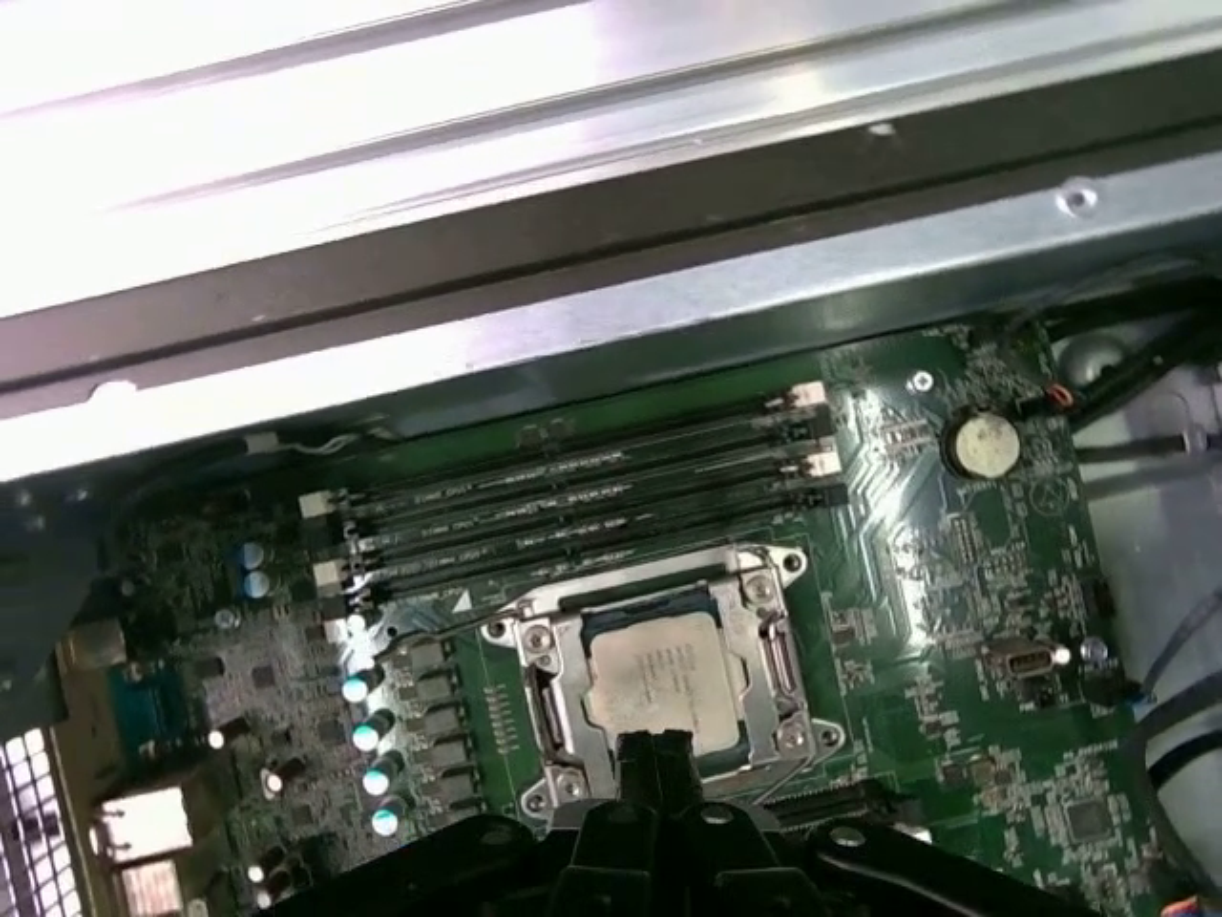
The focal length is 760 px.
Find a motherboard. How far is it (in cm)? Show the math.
Position in the image: (812, 562)
Endpoints: (123, 616), (1110, 621)
Apparent size = √((1110 − 123)² + (621 − 616)²) = 987 px
Actual size ≈ 30.4 cm
Depth = focal length × actual size ÷ apparent size = 760 × 30.4 ÷ 987 = 23.4 cm
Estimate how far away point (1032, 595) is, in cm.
23.9
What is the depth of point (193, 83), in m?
0.253
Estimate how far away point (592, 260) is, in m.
0.088
